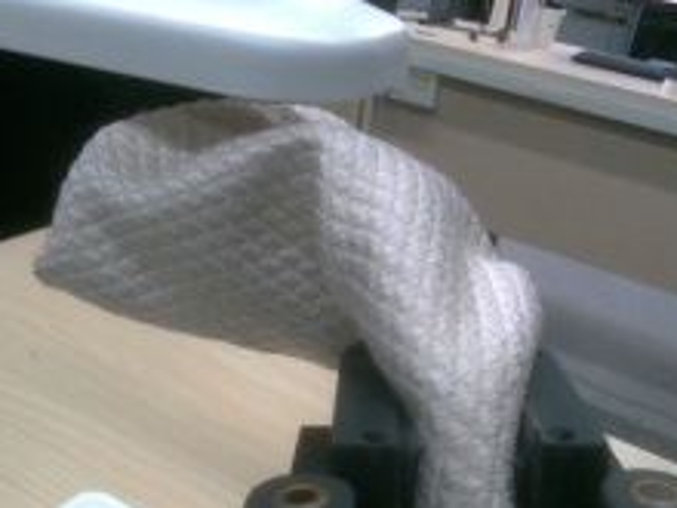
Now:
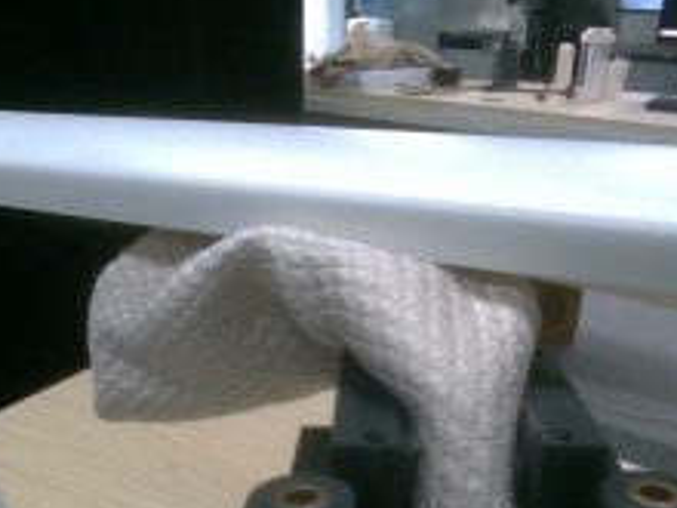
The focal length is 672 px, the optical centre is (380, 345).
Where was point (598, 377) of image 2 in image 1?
hidden
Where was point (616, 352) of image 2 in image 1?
hidden
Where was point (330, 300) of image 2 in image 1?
moved
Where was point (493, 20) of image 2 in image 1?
out of view
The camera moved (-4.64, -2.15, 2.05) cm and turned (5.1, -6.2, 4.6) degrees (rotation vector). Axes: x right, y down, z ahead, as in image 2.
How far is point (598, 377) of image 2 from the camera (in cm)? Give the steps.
Match in image 1: hidden, so can't triangulate
Estimated depth ≈ 195.4 cm
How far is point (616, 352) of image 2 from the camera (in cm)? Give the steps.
Match in image 1: hidden, so can't triangulate
Estimated depth ≈ 209.7 cm
